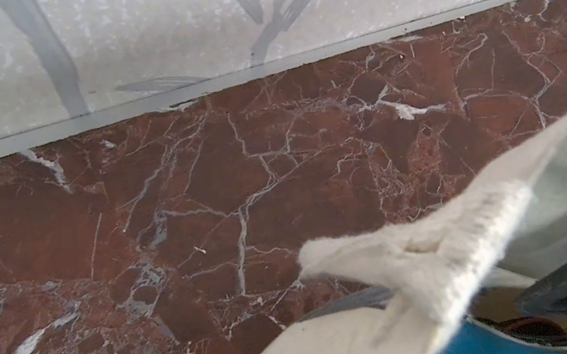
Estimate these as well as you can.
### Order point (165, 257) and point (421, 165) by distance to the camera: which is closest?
Point (165, 257).

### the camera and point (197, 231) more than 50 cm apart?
No.

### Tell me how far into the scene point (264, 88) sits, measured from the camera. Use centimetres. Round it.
Approx. 50 cm.

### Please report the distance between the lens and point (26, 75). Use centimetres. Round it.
Approx. 42 cm.

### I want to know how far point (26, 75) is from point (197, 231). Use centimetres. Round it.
Approx. 21 cm.

